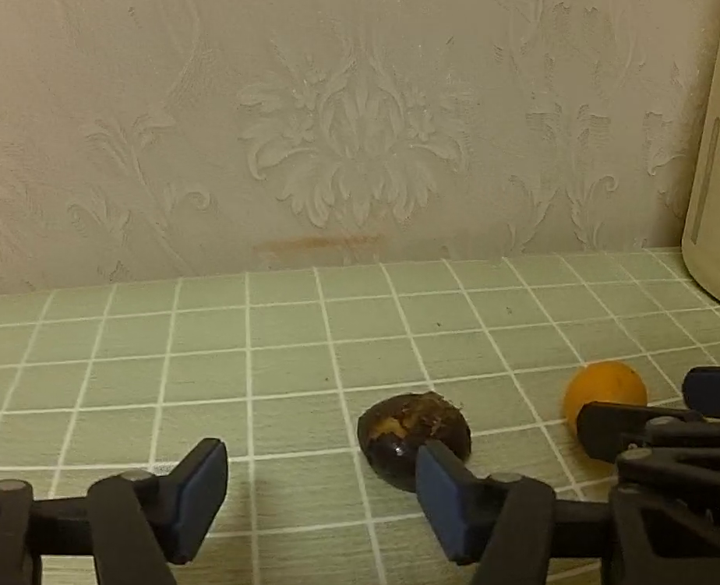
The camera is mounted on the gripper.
Query: Which sits further from the lens, pixel (337,317) or pixel (604,199)? Reply in plain English.
Result: Measured from the camera, the farther of pixel (604,199) and pixel (337,317) is pixel (604,199).
Query: Which sits further from the lens, pixel (540,463) or pixel (264,545)? Reply in plain English.
Result: Measured from the camera, the farther of pixel (264,545) and pixel (540,463) is pixel (540,463).
Query: Which sits further from the lens, pixel (2,378) or pixel (400,558)? Reply in plain English.
Result: Measured from the camera, the farther of pixel (400,558) and pixel (2,378) is pixel (2,378).
Query: Would you say pixel (382,431) lies more than 8.9 cm from where the camera is? True or false?
Result: true
Query: Taking depth into account, what's the distance between pixel (604,199) and pixel (264,545) in cm? Reply in plain English.
Result: As the crow flies, pixel (604,199) to pixel (264,545) is 32 cm.
